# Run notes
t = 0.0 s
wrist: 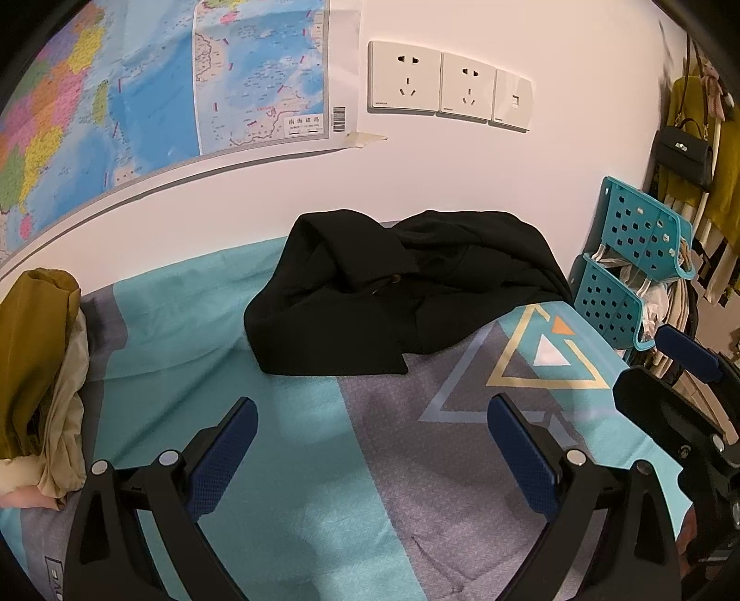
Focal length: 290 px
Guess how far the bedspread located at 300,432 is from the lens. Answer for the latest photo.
13.9 centimeters
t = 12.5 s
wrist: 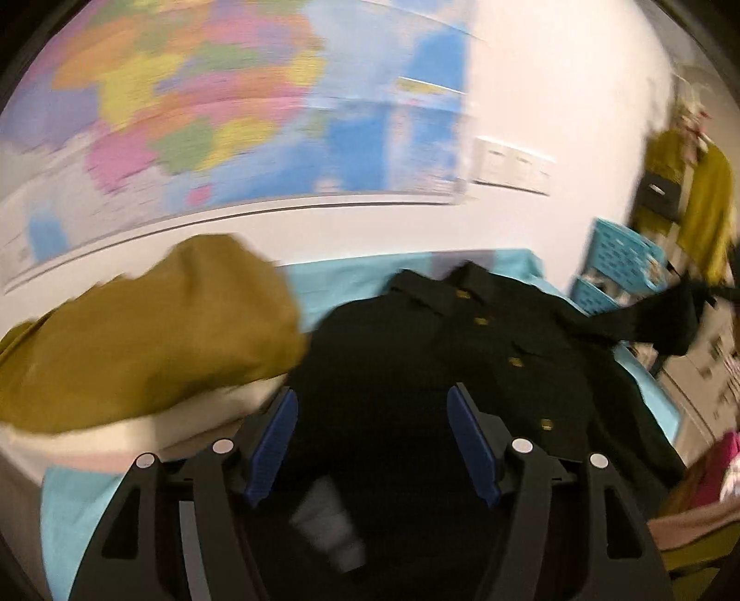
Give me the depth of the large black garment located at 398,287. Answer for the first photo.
18.9 centimeters
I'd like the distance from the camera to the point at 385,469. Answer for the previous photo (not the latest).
12.5 centimeters
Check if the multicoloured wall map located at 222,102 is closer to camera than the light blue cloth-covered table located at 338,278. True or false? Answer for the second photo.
true
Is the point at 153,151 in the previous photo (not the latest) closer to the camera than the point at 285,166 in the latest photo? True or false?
true
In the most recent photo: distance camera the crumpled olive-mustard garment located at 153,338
18.6 centimeters
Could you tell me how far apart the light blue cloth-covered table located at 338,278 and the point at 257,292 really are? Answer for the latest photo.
20.6 centimeters
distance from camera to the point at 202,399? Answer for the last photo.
19.4 centimeters
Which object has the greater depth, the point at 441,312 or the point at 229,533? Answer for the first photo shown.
the point at 441,312
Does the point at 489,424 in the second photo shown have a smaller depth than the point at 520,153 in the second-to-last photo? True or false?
true
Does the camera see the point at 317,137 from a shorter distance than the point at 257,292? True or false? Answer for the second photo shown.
false
